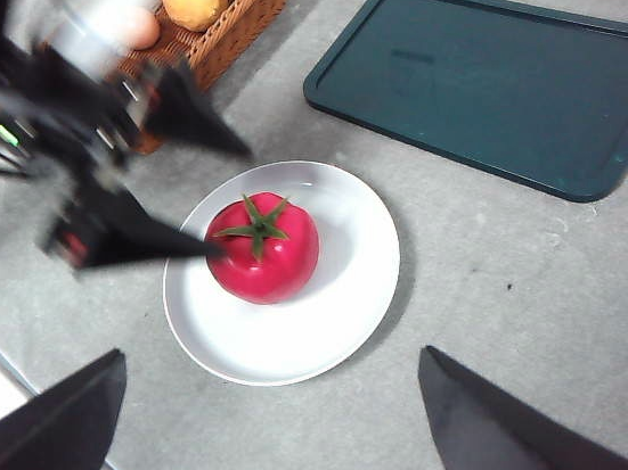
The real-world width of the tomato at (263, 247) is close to 0.079 meters.
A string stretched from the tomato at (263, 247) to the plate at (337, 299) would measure 0.076 meters.
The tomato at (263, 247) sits 0.334 meters from the camera.
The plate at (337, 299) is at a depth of 0.372 meters.
